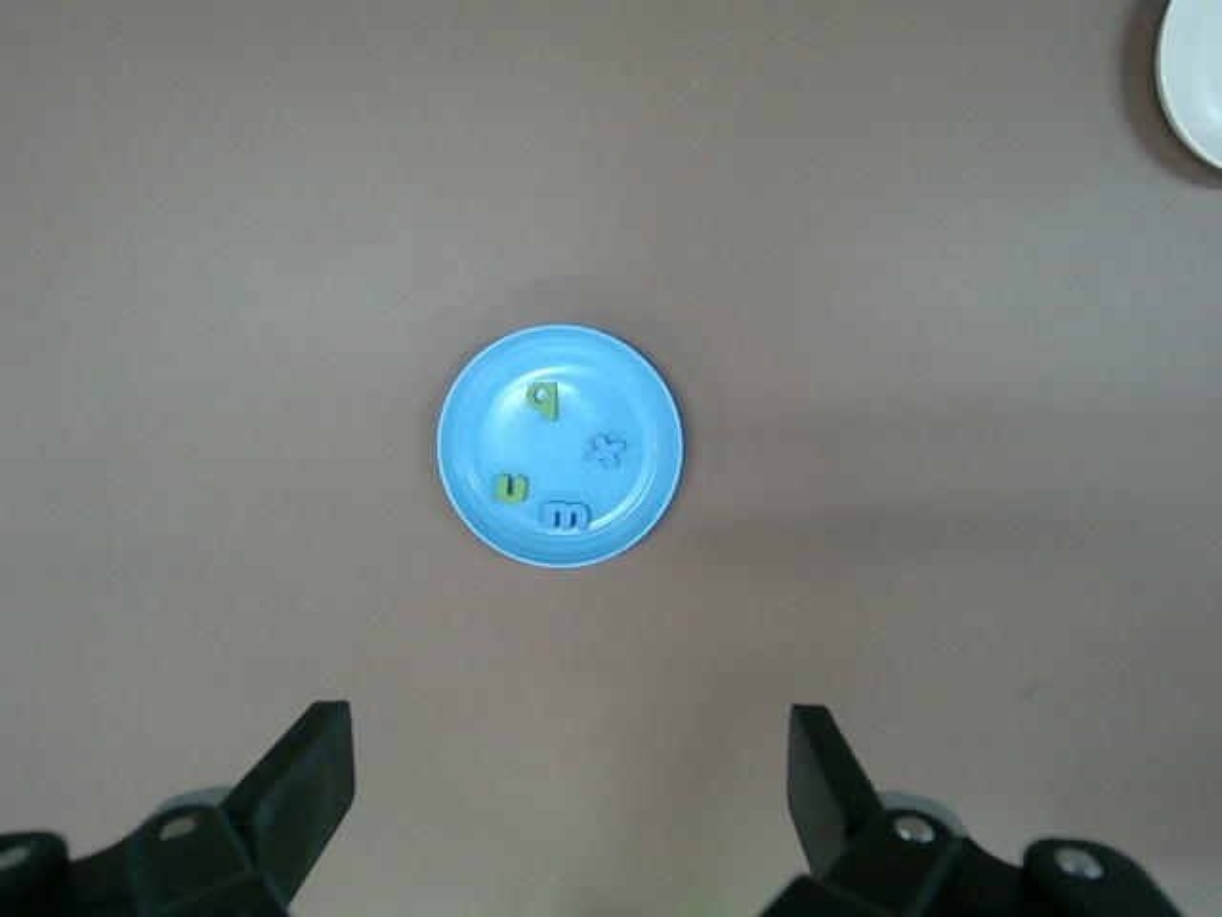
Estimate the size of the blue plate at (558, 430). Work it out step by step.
Real size ≈ 19.8 cm
Opposite edges: (438, 446), (680, 446)
Apparent size = 680 - 438 = 242 px
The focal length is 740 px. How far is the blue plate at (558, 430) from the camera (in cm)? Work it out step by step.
Depth = focal length · real size / apparent size = 740 · 19.8 / 242 = 60.5 cm
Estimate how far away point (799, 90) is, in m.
0.58
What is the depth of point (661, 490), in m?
0.61
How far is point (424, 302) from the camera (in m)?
0.61
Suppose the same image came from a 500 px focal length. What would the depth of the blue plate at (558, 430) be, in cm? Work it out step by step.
Depth = focal length · real size / apparent size = 500 · 19.8 / 242 = 40.9 cm
